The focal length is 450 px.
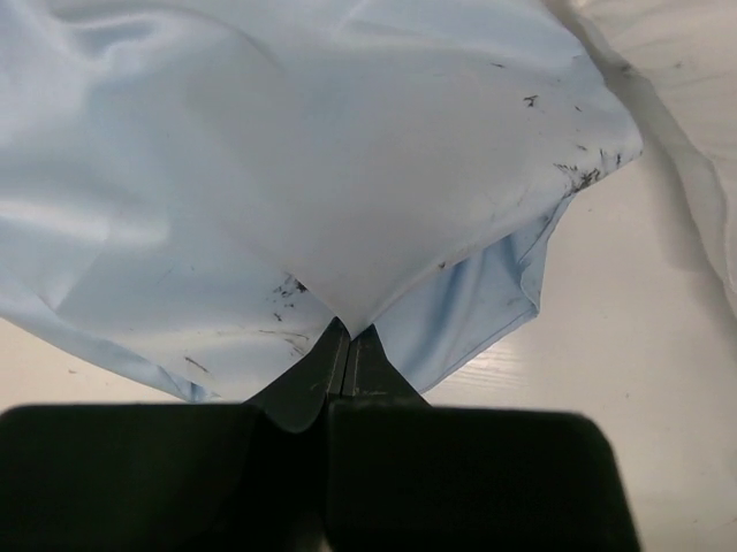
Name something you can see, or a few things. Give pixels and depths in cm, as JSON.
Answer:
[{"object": "pillowcase", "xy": [299, 173], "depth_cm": 26.1}]

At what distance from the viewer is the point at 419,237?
25.2 centimetres

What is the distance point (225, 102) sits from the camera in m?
0.258

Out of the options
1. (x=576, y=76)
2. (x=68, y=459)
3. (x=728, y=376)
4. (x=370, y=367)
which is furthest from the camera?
(x=728, y=376)

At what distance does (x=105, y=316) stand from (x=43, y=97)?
0.430 ft

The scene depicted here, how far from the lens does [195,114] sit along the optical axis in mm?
256

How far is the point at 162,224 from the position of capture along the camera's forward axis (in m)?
0.268

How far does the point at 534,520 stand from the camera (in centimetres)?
2.9

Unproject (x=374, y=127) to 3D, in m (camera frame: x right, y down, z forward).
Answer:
(0.004, -0.088, 0.258)

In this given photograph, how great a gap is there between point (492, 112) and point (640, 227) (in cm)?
18.2

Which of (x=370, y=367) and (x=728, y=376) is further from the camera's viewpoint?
(x=728, y=376)

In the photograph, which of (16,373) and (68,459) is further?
(16,373)

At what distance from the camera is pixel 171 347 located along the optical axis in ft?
0.930

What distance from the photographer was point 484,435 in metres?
0.033

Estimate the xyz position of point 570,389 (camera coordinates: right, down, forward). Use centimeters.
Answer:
(17.3, 9.3, 38.5)

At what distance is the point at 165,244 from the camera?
10.60 inches

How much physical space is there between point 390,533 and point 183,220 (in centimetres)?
26.7

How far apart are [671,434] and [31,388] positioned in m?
0.539
